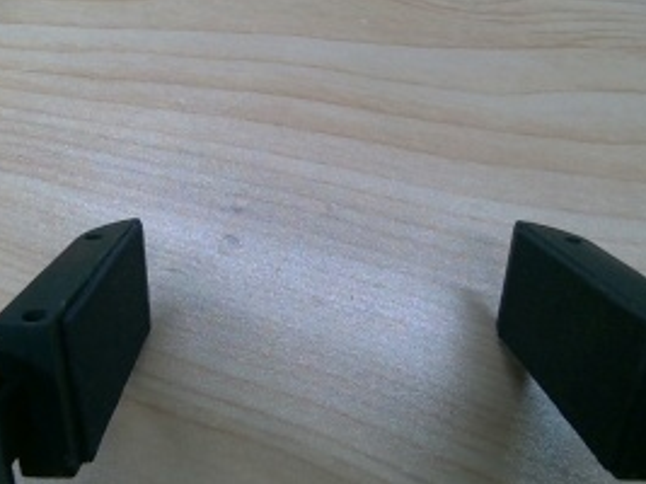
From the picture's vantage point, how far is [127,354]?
7.8 cm

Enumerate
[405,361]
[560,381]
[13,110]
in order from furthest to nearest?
[13,110] > [405,361] > [560,381]

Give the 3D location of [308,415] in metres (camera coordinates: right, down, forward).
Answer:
(-0.003, 0.031, 0.096)

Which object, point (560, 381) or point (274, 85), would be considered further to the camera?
point (274, 85)

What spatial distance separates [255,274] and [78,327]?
0.165ft

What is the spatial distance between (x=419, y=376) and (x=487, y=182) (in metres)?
0.05

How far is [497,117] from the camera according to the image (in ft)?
0.43

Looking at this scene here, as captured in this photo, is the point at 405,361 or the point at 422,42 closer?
the point at 405,361

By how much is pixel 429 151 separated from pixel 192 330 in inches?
2.68

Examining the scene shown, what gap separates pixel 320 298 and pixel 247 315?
0.049ft

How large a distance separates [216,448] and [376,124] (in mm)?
81

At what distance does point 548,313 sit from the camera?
83mm

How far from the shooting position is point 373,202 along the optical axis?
11.8 cm

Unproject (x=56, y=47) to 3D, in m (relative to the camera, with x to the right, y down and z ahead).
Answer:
(-0.071, -0.052, 0.135)

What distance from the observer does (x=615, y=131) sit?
0.13 m

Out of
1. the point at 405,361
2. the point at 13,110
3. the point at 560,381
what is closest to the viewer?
the point at 560,381

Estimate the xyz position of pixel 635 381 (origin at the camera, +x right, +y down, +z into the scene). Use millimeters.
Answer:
(38, 17, 68)

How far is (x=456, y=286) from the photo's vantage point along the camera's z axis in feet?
0.36

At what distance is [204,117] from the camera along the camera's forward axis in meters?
0.13

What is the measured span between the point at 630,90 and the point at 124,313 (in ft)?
0.44

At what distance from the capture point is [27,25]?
13.8cm

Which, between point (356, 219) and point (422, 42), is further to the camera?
point (422, 42)

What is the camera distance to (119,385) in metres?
0.07
